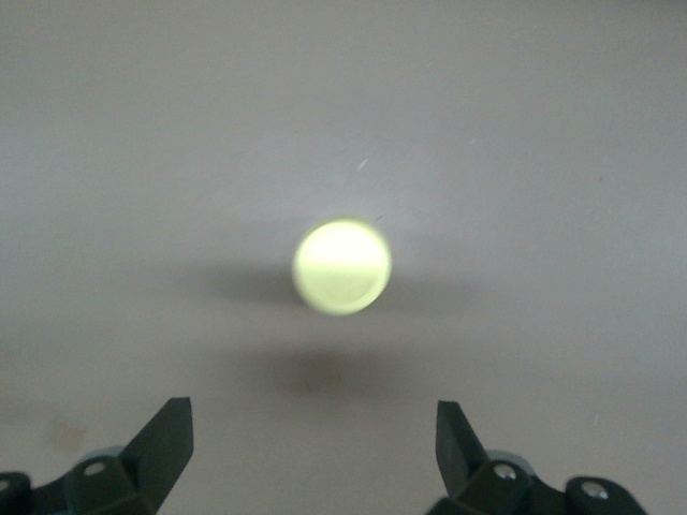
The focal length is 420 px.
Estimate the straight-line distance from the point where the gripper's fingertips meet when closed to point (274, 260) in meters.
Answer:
0.19

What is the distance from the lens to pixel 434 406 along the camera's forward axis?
33.9 cm

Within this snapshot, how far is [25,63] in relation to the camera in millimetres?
325

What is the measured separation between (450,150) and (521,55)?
95 mm

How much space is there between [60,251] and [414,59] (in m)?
0.32

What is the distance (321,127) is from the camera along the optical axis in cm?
33.0

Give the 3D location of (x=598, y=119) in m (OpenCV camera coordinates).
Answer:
(0.203, -0.112, 0.331)

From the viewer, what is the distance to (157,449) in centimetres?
12.2

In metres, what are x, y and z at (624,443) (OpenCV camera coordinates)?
(0.231, 0.153, 0.342)

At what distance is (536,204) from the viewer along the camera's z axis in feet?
1.09

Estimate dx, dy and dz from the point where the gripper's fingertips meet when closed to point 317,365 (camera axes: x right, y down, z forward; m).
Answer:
(-0.013, 0.027, 0.174)

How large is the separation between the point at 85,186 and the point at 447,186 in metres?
0.29

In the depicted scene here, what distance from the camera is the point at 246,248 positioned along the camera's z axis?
0.33m

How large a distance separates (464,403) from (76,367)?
0.32 m

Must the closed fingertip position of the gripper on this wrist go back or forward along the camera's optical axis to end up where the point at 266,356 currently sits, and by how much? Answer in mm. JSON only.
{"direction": "forward", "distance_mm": 173}

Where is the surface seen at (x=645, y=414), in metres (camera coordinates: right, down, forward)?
(0.248, 0.129, 0.341)

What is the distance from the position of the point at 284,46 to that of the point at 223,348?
246 mm

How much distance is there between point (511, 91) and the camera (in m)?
0.33

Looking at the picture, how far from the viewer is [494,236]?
13.16 inches

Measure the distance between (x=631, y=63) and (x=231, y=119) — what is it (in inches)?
12.73

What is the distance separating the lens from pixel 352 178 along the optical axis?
0.33 meters

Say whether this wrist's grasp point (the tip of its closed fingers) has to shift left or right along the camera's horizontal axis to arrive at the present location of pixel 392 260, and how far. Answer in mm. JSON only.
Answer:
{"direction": "right", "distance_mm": 48}
